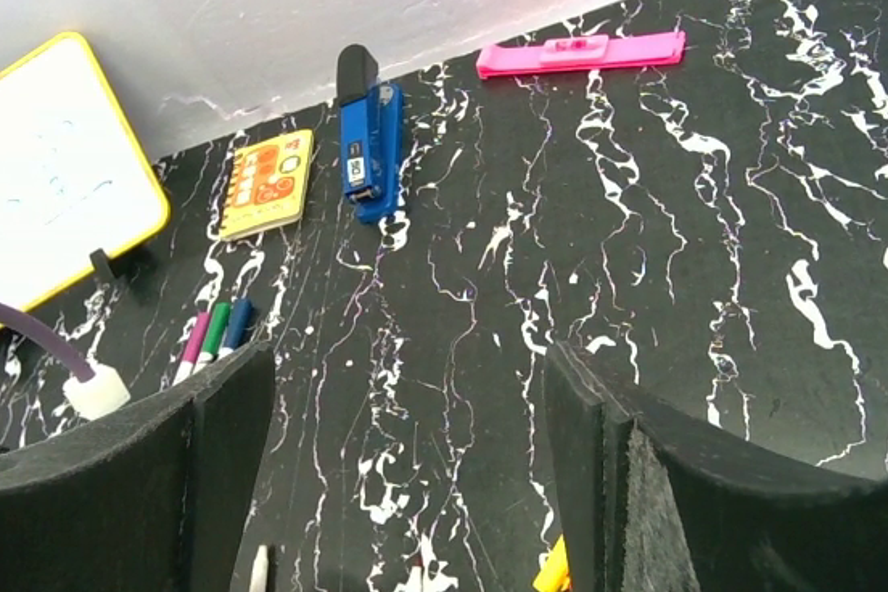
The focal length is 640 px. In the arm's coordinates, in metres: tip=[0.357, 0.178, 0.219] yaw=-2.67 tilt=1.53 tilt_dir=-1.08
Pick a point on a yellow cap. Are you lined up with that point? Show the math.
Yellow cap: at (554, 578)
Going straight down, the gripper lands at: (600, 550)
Error right in the image ≈ -0.022 m
Error up in the image ≈ -0.011 m
Image right, in the arm's axes = (cos(yaw), sin(yaw)) = (cos(-2.67), sin(-2.67)) = (-0.891, -0.454)
Image up, in the arm's axes = (-sin(yaw), cos(yaw)) = (0.454, -0.891)
Move = error right · image right + error up · image up = -0.022 · (-0.891, -0.454) + (-0.011) · (0.454, -0.891) = (0.015, 0.020) m
Goal = tip + move = (0.357, 0.178) + (0.015, 0.020) = (0.372, 0.198) m
Distance to move = √(0.015² + 0.020²) = 0.025 m
Lined up (within 0.02 m)? 0.025 ≥ 0.02, so no
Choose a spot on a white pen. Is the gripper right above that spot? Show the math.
White pen: at (414, 589)
Going straight down, the gripper lands at: (600, 550)
Error right in the image ≈ -0.095 m
Error up in the image ≈ -0.009 m
Image right, in the arm's axes = (cos(yaw), sin(yaw)) = (cos(-2.67), sin(-2.67)) = (-0.891, -0.454)
Image up, in the arm's axes = (-sin(yaw), cos(yaw)) = (0.454, -0.891)
Move = error right · image right + error up · image up = -0.095 · (-0.891, -0.454) + (-0.009) · (0.454, -0.891) = (0.081, 0.051) m
Goal = tip + move = (0.357, 0.178) + (0.081, 0.051) = (0.438, 0.229) m
Distance to move = √(0.081² + 0.051²) = 0.096 m
Lined up (within 0.02 m)? 0.096 ≥ 0.02, so no
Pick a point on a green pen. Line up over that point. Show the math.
Green pen: at (221, 312)
Going straight down, the gripper lands at: (600, 550)
Error right in the image ≈ -0.254 m
Error up in the image ≈ 0.198 m
Image right, in the arm's axes = (cos(yaw), sin(yaw)) = (cos(-2.67), sin(-2.67)) = (-0.891, -0.454)
Image up, in the arm's axes = (-sin(yaw), cos(yaw)) = (0.454, -0.891)
Move = error right · image right + error up · image up = -0.254 · (-0.891, -0.454) + 0.198 · (0.454, -0.891) = (0.316, -0.061) m
Goal = tip + move = (0.357, 0.178) + (0.316, -0.061) = (0.673, 0.117) m
Distance to move = √(0.316² + (-0.061)²) = 0.322 m
Lined up already (within 0.02 m)? 0.322 ≥ 0.02, so no
